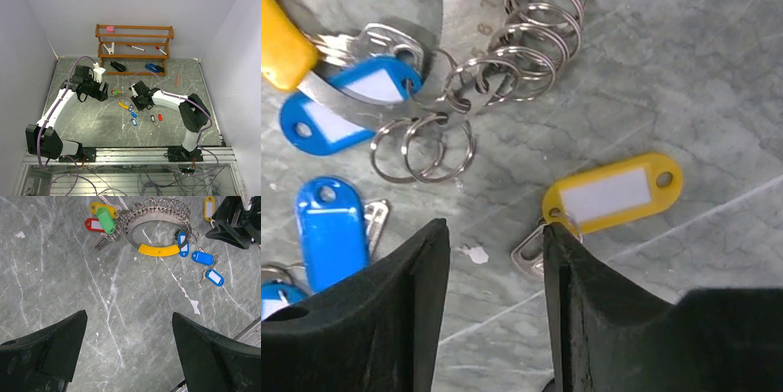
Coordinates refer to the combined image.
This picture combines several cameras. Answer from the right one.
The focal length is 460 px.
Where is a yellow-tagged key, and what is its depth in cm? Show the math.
Pixel: (616, 192)
Edge pixels: (543, 214), (683, 174)
Span in the image = √((683 - 543)² + (214 - 174)²) = 146 px
Physical span ≈ 5.0 cm
Depth = focal length × physical span / span in the image = 460 × 5.0 / 146 = 15.8 cm
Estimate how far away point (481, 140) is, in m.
0.15
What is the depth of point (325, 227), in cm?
15.8
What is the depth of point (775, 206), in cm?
16.4
